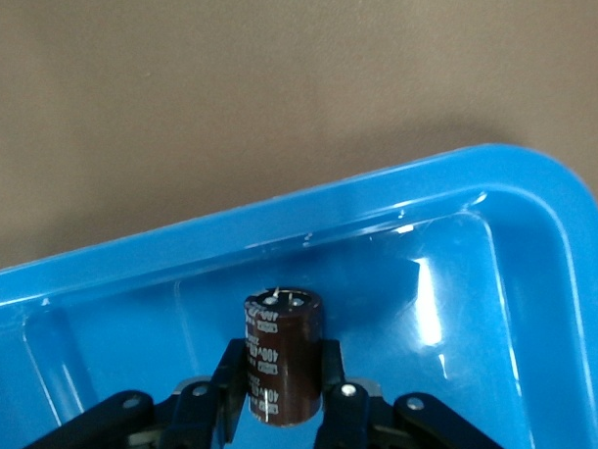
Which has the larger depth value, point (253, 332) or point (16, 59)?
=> point (16, 59)
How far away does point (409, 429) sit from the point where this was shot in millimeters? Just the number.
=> 102
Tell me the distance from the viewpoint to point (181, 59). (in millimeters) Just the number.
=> 154
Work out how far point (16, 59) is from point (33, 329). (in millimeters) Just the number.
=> 119
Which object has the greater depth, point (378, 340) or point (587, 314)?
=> point (378, 340)
